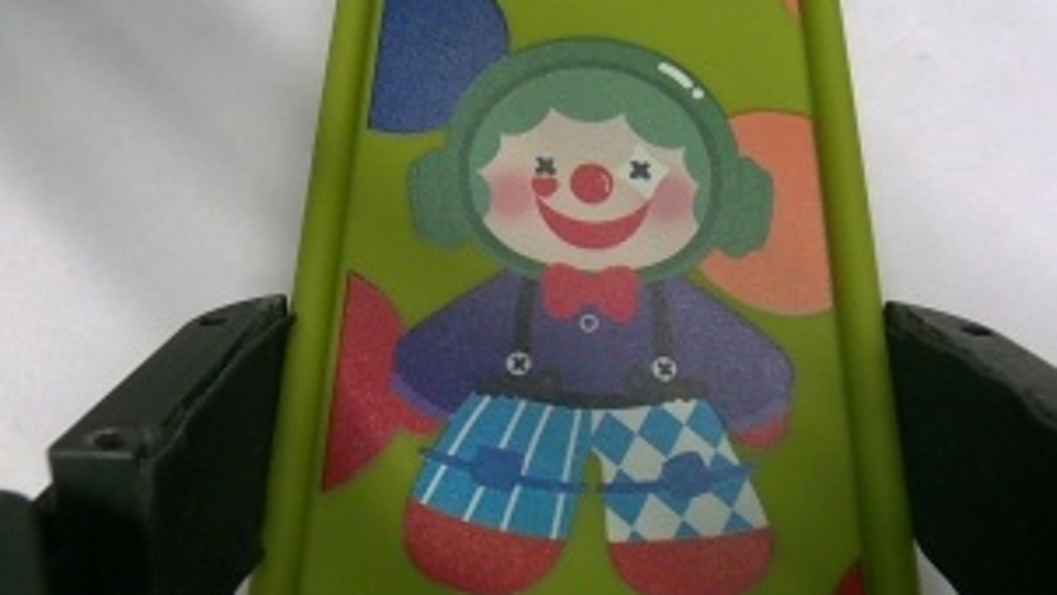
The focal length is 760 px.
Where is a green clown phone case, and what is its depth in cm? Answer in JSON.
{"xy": [589, 505], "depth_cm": 7.6}
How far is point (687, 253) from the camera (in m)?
0.086
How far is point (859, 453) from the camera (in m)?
0.078
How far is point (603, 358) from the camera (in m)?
0.081
